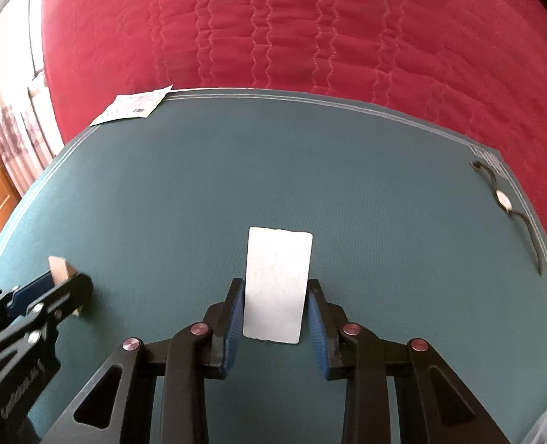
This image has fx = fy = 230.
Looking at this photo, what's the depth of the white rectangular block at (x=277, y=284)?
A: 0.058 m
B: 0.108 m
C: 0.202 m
B: 0.108 m
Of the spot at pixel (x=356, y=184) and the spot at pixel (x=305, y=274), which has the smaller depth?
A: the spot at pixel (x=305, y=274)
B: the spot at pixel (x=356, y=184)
A: the spot at pixel (x=305, y=274)
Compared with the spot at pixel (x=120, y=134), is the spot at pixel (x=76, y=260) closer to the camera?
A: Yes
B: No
A: Yes
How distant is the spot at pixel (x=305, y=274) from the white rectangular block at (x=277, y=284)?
0.014 m
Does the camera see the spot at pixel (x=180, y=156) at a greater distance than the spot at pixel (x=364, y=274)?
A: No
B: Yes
B: Yes
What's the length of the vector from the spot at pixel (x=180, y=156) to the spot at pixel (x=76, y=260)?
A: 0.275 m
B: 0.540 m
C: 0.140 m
C: 0.140 m
